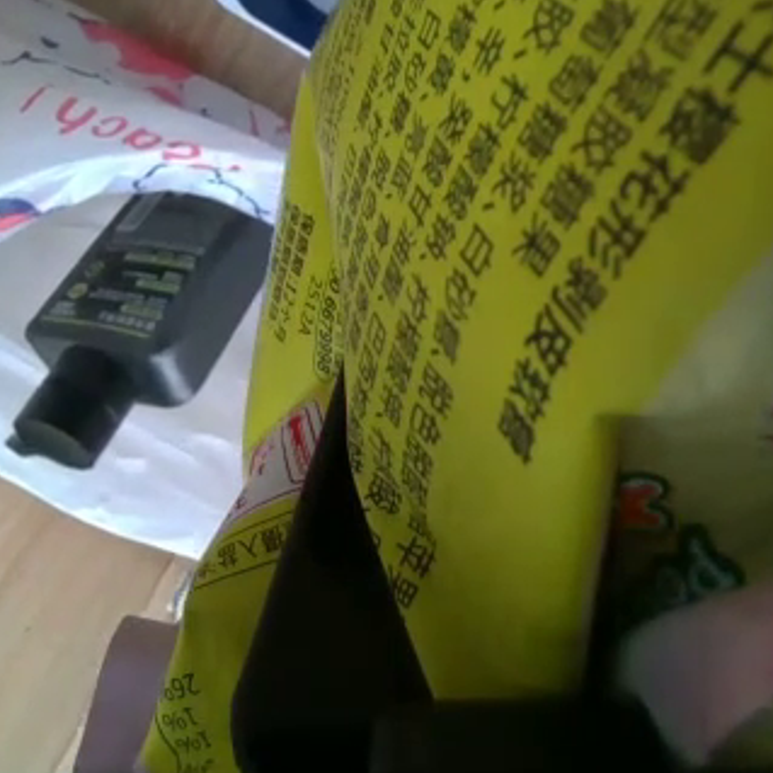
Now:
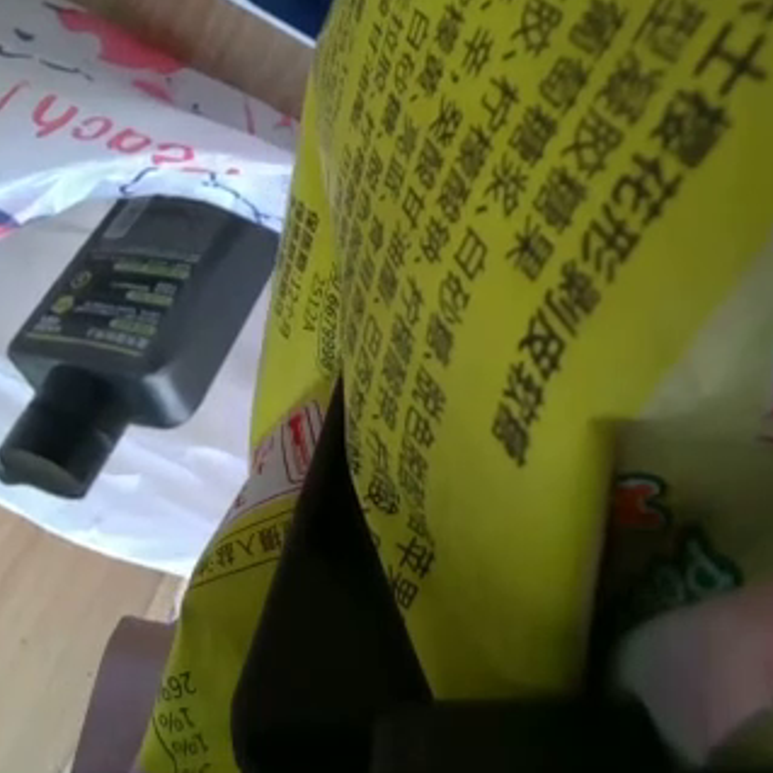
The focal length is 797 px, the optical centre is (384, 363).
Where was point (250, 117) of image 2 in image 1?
[254, 121]
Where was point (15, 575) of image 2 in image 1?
[22, 564]
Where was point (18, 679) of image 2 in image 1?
[21, 666]
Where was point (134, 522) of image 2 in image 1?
[140, 504]
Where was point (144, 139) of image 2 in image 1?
[155, 137]
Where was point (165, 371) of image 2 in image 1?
[170, 352]
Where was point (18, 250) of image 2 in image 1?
[34, 243]
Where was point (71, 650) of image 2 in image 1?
[73, 639]
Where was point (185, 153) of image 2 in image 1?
[192, 151]
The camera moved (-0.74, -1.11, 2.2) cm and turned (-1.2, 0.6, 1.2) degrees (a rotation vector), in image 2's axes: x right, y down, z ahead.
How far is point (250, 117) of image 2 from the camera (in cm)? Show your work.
Match in image 1: (254, 121)
Lens distortion: small
Without the rotation = (254, 121) rotated by (1.2, -0.6, -1.2) degrees = (239, 105)
Disparity in y = 105 − 117 = -12 px
Pixels from centre = 105 − 363 = -258 px
Depth = (focal length × move down − pixels from centre × move ahead) ÷ disparity = (797 × (-1.11) − (-258) × 2.2) ÷ (-12) = (-884.67 − (-567.6)) ÷ (-12) = -317.07 ÷ (-12) = 26.4 cm
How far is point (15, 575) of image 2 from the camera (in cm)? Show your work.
Match in image 1: (22, 564)
Lens distortion: small
Without the rotation = (22, 564) rotated by (1.2, -0.6, -1.2) degrees = (18, 555)
Disparity in y = 555 − 575 = -20 px
Pixels from centre = 555 − 363 = 192 px
Depth = (focal length × move down − pixels from centre × move ahead) ÷ disparity = (797 × (-1.11) − 192 × 2.2) ÷ (-20) = (-884.67 − 422.4) ÷ (-20) = -1307.07 ÷ (-20) = 65.4 cm
